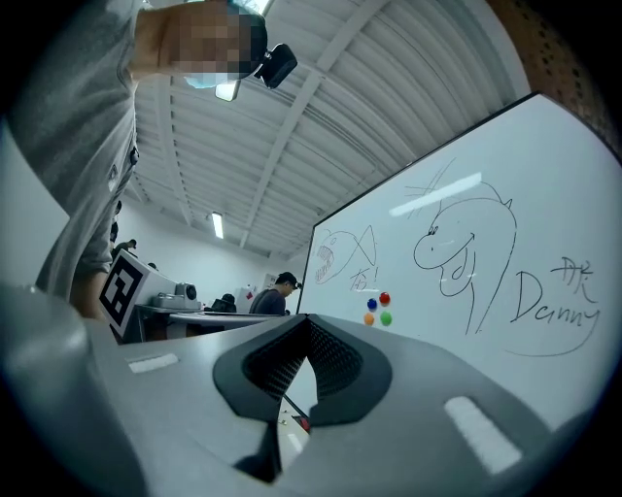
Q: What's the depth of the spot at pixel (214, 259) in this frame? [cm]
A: Somewhere near 351.7cm.
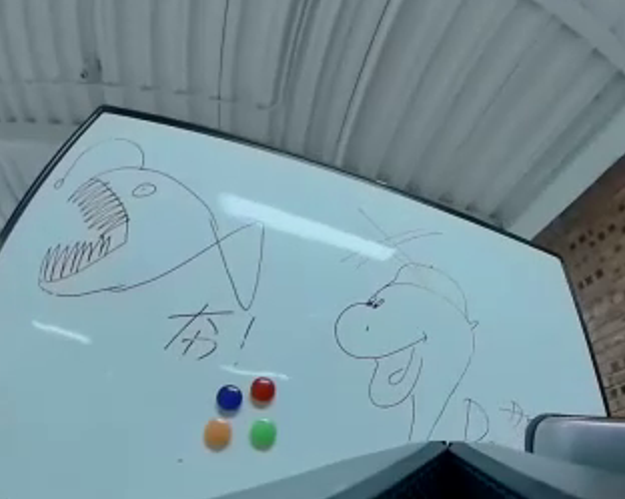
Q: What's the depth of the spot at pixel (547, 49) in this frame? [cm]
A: Somewhere near 112.5cm.
